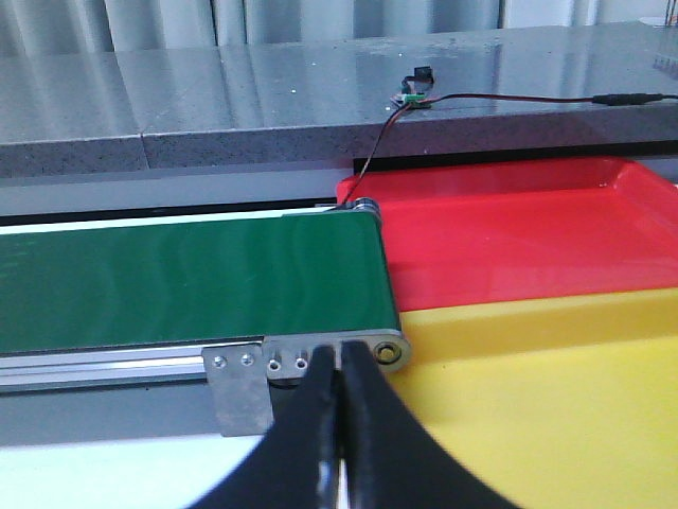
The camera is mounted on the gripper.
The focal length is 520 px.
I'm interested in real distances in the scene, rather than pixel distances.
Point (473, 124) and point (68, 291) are 0.402 meters apart.
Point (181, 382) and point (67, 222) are 0.352 meters apart.
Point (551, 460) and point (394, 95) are 0.455 meters apart.
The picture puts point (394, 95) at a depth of 0.630 meters.
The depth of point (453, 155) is 0.576 meters.
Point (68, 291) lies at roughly 0.341 meters from the camera.
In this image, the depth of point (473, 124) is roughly 0.539 meters.
